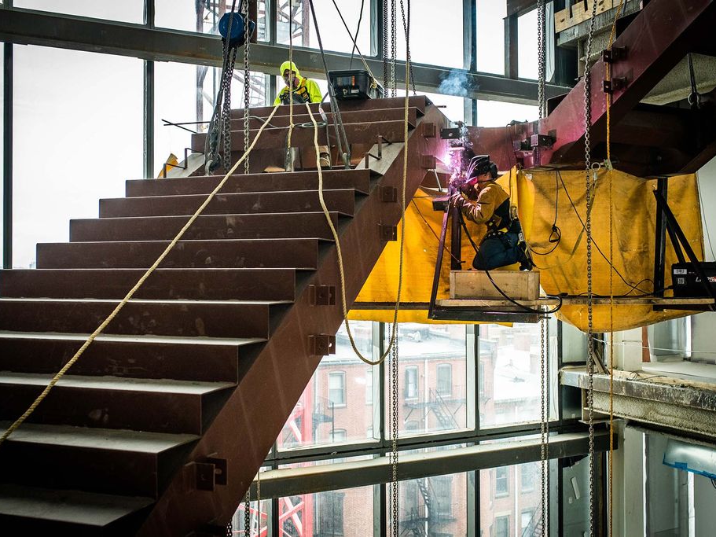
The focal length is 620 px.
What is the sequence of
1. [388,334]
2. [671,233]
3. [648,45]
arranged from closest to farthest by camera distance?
[648,45]
[671,233]
[388,334]

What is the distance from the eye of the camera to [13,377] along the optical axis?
295 cm

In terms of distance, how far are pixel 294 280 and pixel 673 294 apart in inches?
172

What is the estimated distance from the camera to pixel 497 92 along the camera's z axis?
9717mm

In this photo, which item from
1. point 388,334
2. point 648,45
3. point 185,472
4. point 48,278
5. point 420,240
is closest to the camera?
point 185,472

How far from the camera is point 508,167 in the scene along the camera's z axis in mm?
6692

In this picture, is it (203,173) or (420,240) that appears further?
(420,240)

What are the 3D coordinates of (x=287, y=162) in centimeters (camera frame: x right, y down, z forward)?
(-60, -90, 528)

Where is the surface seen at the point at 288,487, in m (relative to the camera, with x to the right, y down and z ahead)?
(-0.89, 2.81, 8.00)

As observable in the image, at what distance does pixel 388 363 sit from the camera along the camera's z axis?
9.02 meters

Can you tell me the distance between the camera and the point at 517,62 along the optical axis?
10051mm

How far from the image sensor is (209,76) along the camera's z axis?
8.20 m

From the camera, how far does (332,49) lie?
28.6ft

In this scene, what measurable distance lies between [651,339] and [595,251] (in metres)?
4.28

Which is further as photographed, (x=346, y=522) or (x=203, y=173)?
(x=346, y=522)

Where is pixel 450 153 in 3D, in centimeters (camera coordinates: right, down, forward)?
(87, -108, 584)

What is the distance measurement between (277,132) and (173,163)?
93cm

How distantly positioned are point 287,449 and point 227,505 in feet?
19.7

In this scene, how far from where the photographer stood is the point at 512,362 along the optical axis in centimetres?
1016

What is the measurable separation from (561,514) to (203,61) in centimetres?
885

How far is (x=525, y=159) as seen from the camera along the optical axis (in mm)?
6426

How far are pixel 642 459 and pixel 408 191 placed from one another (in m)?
7.52
